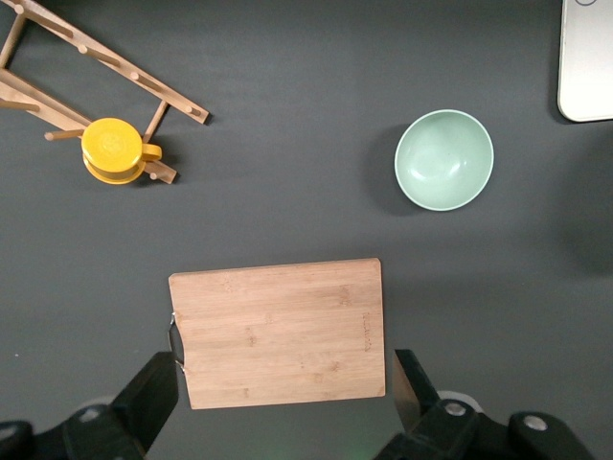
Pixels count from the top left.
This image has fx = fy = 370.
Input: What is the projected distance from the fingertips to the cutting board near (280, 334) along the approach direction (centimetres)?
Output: 42.0 cm
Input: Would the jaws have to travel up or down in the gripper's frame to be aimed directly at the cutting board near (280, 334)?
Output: down
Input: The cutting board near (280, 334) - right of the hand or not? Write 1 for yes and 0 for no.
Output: 0
